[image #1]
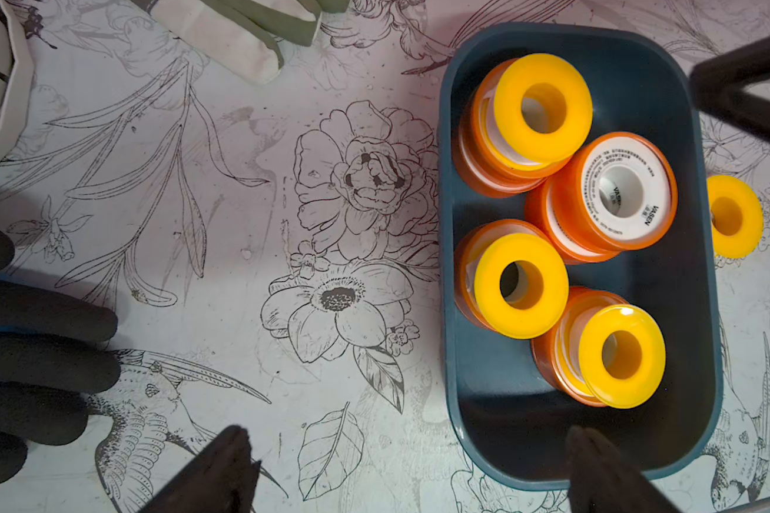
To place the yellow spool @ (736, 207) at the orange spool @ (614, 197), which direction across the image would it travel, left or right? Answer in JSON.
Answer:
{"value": "left"}
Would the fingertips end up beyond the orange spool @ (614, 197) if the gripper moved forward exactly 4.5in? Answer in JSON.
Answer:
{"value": false}
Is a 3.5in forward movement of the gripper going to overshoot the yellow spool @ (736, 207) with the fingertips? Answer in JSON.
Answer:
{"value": false}
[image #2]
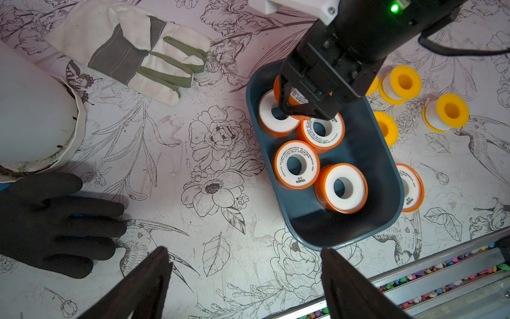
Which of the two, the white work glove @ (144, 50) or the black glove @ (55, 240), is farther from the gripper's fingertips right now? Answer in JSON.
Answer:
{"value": "white work glove"}
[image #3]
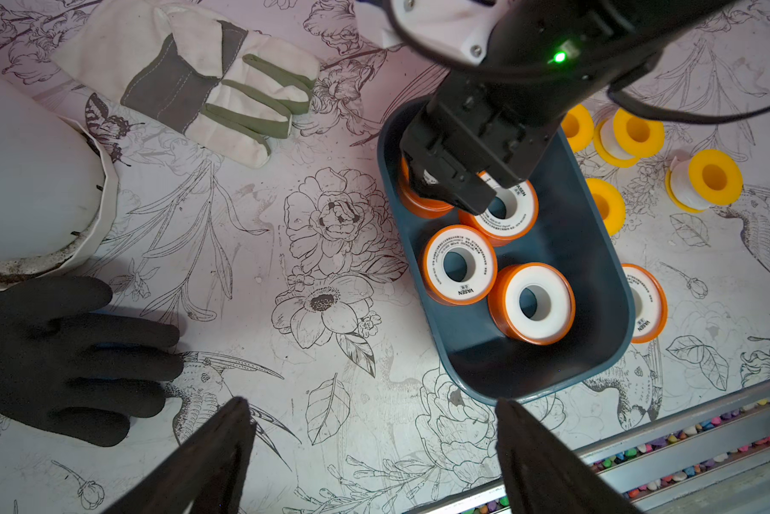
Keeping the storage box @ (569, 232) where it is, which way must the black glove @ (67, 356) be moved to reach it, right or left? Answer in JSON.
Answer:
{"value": "right"}
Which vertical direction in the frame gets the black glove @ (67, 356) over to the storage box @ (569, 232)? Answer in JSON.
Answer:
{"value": "up"}
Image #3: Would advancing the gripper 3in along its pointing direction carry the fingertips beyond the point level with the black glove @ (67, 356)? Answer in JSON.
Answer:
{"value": false}
